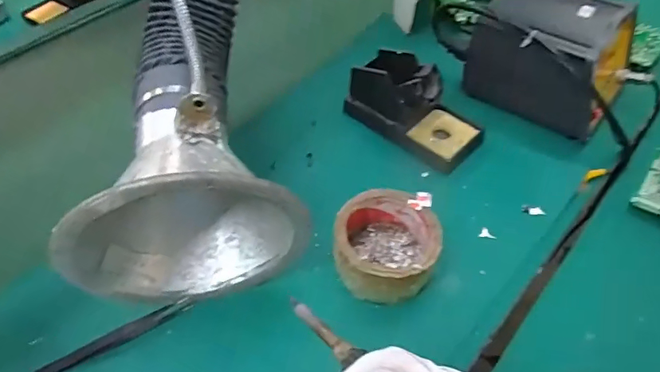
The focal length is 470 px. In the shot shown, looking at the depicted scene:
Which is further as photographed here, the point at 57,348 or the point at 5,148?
the point at 5,148

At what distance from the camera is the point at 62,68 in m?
0.707

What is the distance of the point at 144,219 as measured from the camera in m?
0.366

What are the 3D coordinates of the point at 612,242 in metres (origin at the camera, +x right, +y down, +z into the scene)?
(0.283, 0.056, 0.470)

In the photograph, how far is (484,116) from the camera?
550mm

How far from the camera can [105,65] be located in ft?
2.435

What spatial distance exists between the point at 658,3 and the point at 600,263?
39.5 cm

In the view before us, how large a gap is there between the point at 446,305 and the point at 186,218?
23.2 centimetres

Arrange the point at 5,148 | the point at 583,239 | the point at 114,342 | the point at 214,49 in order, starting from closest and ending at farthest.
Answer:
the point at 114,342, the point at 214,49, the point at 583,239, the point at 5,148

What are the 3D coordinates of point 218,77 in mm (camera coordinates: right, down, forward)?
(-104, -100, 435)

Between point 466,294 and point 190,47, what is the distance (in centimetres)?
31.5

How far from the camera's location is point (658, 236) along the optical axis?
0.457 m

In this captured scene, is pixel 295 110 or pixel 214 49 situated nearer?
pixel 214 49

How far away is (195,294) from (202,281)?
0.012 m

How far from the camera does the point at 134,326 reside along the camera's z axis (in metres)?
0.388

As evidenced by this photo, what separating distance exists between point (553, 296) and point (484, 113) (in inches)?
8.53

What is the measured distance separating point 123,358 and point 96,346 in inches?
0.95

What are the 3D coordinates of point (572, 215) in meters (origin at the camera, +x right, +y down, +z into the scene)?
(0.236, 0.029, 0.457)

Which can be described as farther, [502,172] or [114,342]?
[502,172]

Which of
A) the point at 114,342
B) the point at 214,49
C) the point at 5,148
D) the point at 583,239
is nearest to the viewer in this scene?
the point at 114,342

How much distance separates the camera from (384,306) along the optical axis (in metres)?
0.403

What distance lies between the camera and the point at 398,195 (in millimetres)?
413

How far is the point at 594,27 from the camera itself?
1.549ft
